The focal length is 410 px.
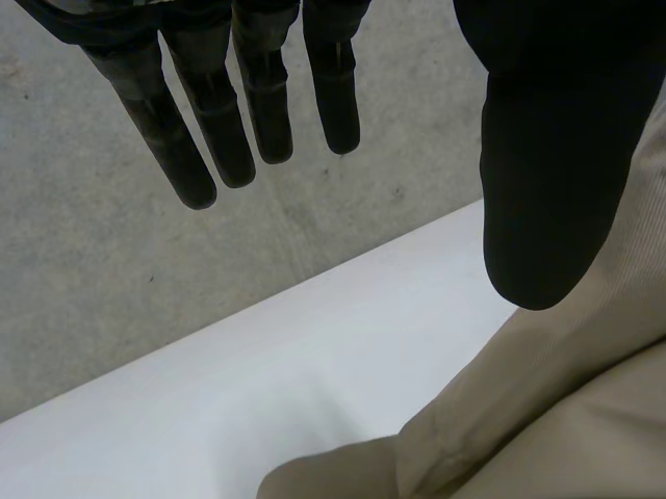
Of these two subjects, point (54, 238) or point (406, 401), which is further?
point (54, 238)

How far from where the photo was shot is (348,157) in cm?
67.6

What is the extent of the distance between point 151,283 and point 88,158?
0.617 ft

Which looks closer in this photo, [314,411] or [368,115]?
[314,411]

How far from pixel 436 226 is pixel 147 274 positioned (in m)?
0.469

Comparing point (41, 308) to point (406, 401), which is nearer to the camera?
point (406, 401)

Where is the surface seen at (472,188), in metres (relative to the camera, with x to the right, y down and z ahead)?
(0.264, -0.122, 0.774)

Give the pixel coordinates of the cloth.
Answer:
[562, 417]

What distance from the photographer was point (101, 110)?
539 mm

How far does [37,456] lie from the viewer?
0.421m

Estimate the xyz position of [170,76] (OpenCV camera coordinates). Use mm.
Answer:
(-227, -246, 563)

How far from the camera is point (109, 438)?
0.410 metres

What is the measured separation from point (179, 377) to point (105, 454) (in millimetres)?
115

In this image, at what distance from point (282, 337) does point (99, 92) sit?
0.404m

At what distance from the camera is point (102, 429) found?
1.412 ft

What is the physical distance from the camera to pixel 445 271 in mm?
505

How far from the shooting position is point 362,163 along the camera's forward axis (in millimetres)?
686

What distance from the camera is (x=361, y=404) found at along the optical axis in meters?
0.327
